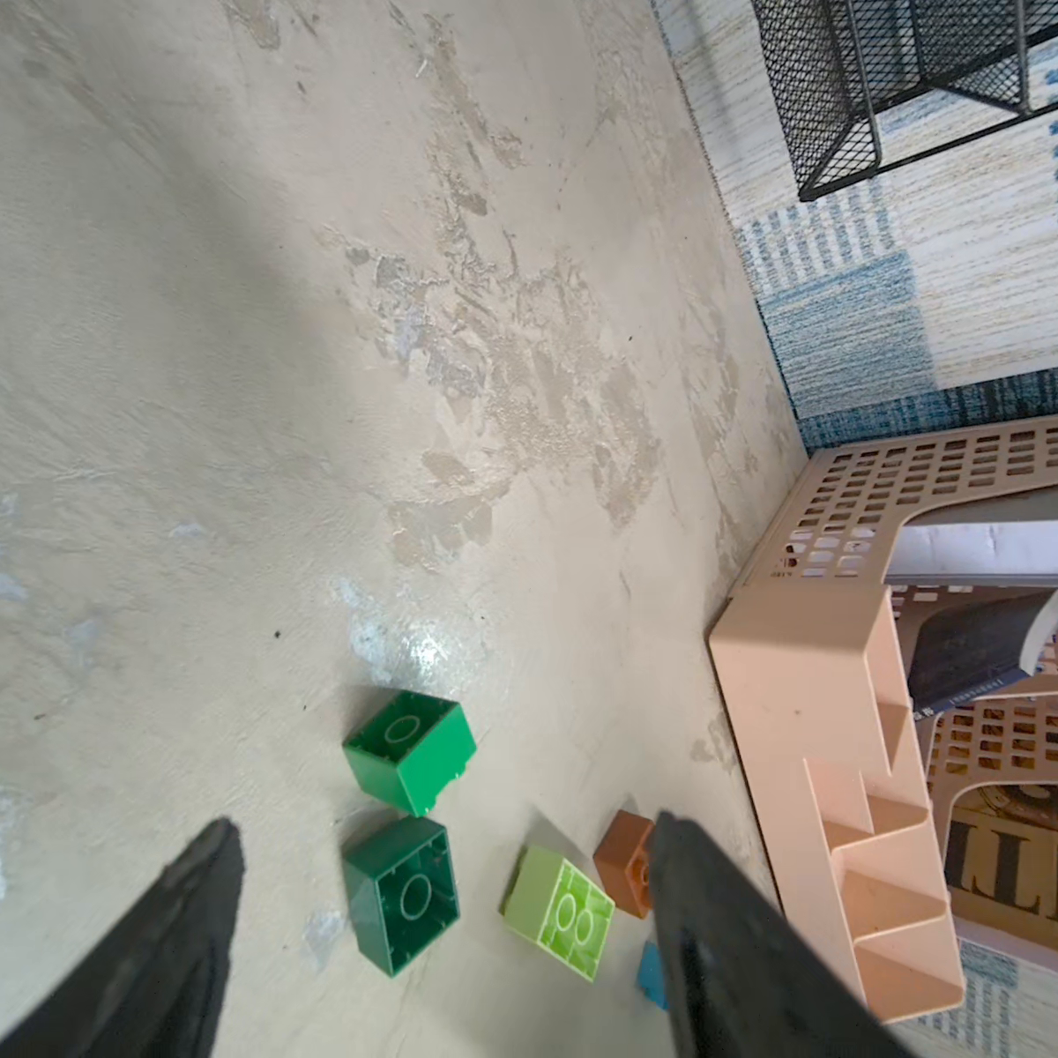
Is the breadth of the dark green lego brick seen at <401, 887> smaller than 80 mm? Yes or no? yes
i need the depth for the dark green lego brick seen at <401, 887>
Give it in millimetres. Around 192 mm.
